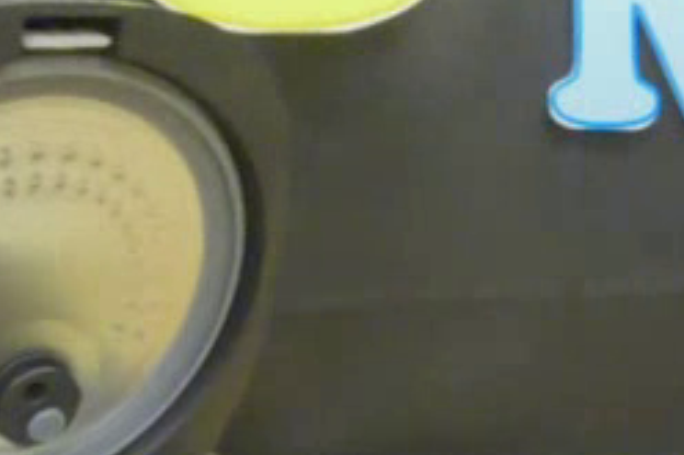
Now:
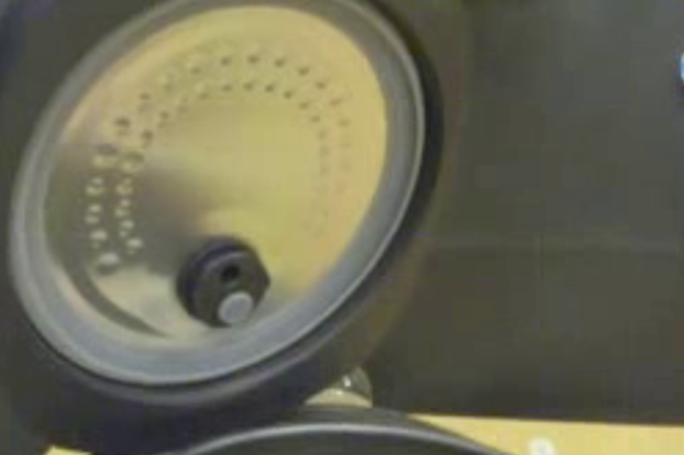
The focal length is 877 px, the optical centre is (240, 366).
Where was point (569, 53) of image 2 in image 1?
[431, 95]
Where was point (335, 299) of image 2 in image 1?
[162, 400]
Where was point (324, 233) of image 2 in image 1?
[141, 332]
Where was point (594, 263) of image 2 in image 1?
[464, 312]
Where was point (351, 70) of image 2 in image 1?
[151, 155]
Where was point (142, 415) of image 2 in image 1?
out of view
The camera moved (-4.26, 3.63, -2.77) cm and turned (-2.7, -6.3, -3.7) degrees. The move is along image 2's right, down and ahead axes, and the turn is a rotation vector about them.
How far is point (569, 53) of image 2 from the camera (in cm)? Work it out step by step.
In image 1: (431, 95)
Lens distortion: too large to triangulate
Depth ~ 74.3 cm
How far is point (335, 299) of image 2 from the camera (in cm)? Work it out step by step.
In image 1: (162, 400)
Lens distortion: too large to triangulate
Depth ~ 46.9 cm
